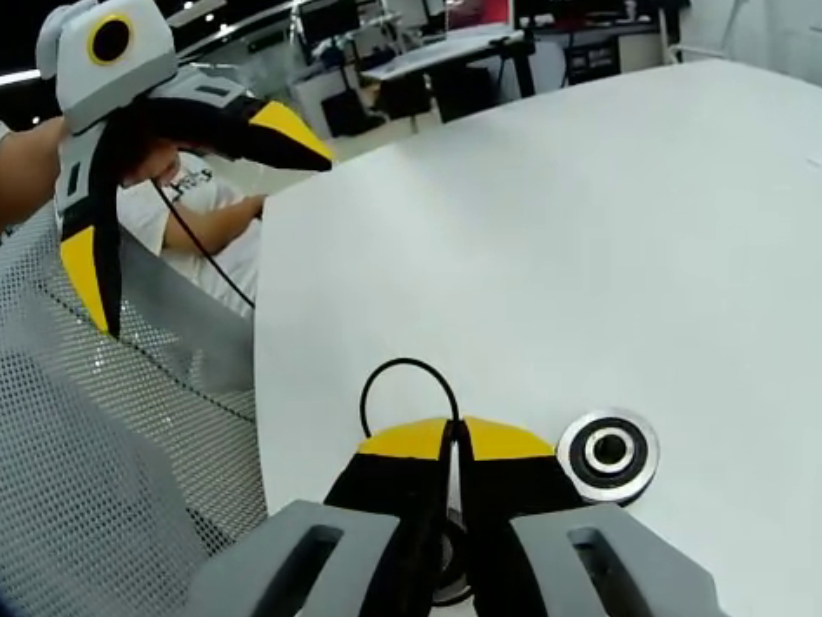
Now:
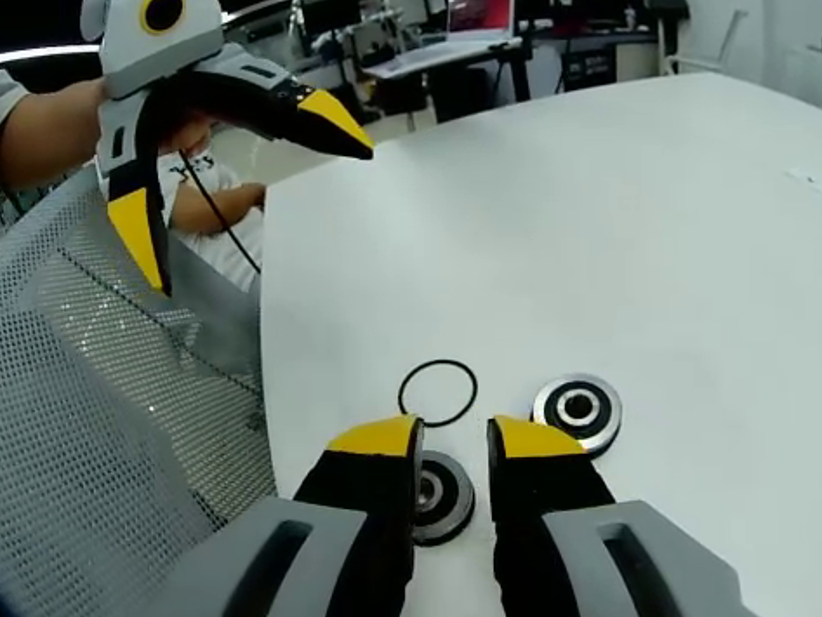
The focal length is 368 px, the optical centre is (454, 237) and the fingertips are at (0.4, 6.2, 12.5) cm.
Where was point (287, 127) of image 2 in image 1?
[244, 145]
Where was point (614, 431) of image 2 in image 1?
[650, 476]
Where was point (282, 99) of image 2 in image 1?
[236, 116]
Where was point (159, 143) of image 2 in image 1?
[122, 175]
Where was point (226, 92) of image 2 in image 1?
[184, 115]
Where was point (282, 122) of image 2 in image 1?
[239, 140]
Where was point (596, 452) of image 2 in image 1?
[629, 499]
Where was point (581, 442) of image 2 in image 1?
[612, 489]
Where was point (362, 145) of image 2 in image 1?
[321, 157]
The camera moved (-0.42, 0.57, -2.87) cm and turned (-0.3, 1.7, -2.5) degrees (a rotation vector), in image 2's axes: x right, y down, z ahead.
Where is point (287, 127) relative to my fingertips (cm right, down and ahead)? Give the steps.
Match in image 1: (244, 145)
Lens distortion: too large to triangulate
Depth ~ 17.0 cm
Right of the camera ~ -8.6 cm
Down from the camera ~ -5.6 cm
From the fingertips = (right, down, depth) - fingertips = (-8.6, -5.6, 17.0) - (0.4, 6.2, 12.5) = (-9.0, -11.8, 4.5) cm
Between the fingers? no
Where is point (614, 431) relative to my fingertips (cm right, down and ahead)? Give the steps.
Match in image 1: (650, 476)
Lens distortion: too large to triangulate
Depth ~ 13.3 cm
Right of the camera ~ 6.9 cm
Down from the camera ~ 8.5 cm
From the fingertips = (right, down, depth) - fingertips = (6.9, 8.5, 13.3) - (0.4, 6.2, 12.5) = (6.5, 2.3, 0.8) cm
Between the fingers? no
